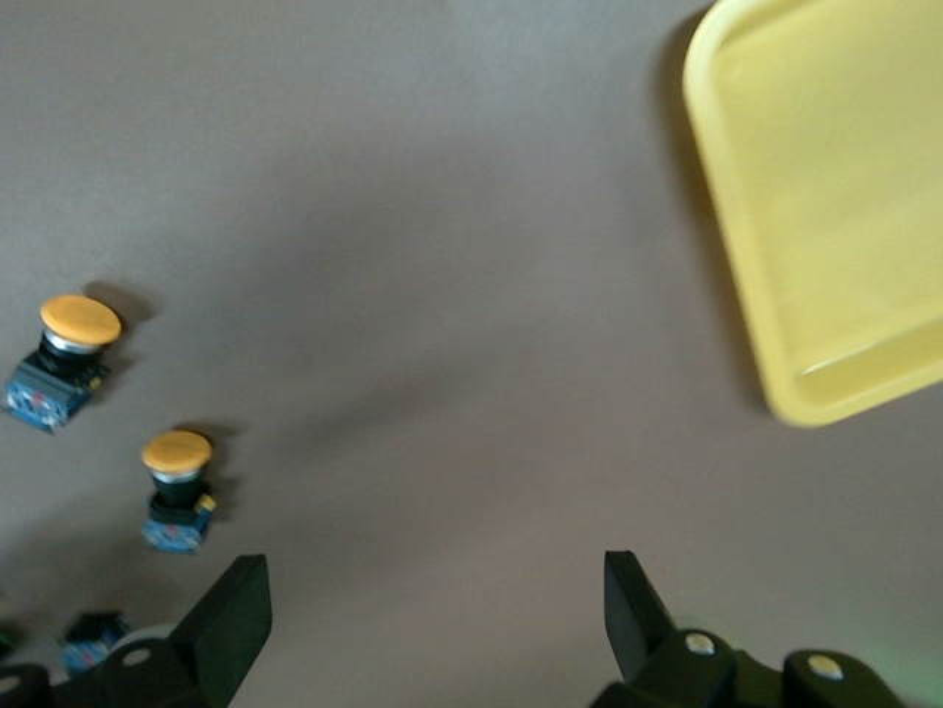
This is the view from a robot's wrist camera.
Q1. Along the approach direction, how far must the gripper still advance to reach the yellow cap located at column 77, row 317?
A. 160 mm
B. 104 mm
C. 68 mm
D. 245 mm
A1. A

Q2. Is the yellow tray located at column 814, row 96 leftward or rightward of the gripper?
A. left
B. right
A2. B

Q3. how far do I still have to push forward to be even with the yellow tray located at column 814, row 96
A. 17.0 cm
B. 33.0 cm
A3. A

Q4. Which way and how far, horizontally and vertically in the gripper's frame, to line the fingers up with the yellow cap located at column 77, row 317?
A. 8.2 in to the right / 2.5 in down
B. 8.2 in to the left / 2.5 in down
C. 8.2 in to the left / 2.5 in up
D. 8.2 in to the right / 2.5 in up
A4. C

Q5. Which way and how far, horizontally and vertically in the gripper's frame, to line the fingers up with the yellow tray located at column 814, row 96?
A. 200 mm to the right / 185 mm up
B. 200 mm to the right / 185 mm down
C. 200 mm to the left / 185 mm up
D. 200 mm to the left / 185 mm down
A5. A

